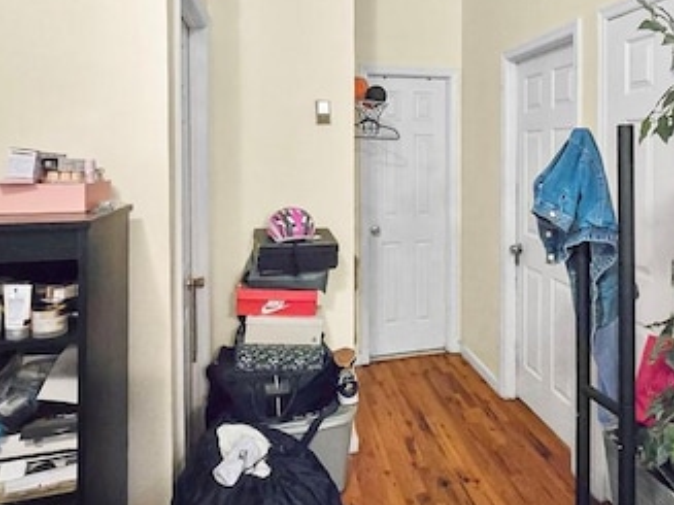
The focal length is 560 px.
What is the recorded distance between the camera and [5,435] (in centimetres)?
150

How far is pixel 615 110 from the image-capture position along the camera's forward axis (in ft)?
6.68

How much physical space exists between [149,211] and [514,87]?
80.9 inches

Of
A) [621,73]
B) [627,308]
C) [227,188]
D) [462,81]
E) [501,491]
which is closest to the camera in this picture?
[627,308]

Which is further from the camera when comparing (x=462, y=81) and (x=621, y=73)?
(x=462, y=81)

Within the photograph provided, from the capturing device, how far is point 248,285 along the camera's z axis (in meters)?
2.46

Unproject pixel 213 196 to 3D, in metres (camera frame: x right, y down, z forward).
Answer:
(-0.53, -0.27, 2.73)

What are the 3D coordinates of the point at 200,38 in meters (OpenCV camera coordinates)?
(-0.54, -0.90, 2.43)

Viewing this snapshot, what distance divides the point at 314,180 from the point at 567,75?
131 cm

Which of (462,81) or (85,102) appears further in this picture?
(462,81)

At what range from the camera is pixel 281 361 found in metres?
2.32

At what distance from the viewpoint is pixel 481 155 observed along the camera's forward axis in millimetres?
3365

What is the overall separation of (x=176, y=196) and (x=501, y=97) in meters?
1.91

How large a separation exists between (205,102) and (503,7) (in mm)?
1712

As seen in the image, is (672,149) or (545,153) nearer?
(672,149)

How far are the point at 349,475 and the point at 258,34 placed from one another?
6.65 ft

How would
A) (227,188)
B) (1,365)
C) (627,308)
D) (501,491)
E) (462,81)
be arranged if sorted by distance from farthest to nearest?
(462,81), (227,188), (501,491), (1,365), (627,308)

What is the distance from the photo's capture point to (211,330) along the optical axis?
2.74m

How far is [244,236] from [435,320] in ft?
5.56

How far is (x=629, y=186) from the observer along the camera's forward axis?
3.46ft

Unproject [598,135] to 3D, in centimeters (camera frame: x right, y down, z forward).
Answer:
(109, -49, 214)

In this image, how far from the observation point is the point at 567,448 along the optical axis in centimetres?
257

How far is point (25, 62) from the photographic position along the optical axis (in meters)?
1.70
